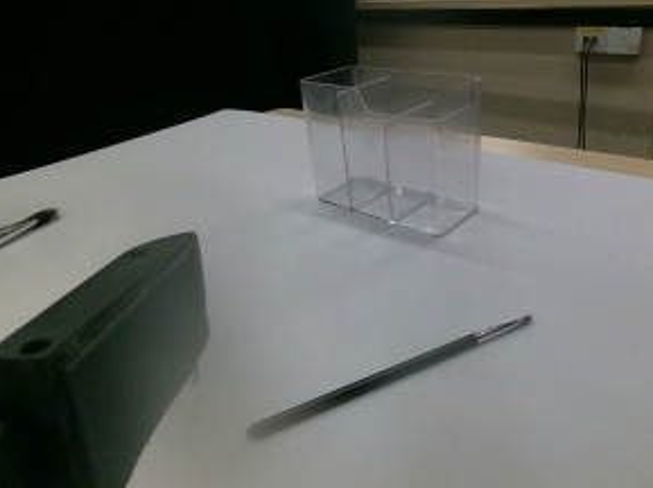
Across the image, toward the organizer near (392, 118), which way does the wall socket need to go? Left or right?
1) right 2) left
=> 2) left
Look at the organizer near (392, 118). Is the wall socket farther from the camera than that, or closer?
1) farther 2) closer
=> 1) farther
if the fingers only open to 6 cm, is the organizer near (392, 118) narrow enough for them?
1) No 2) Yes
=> 1) No
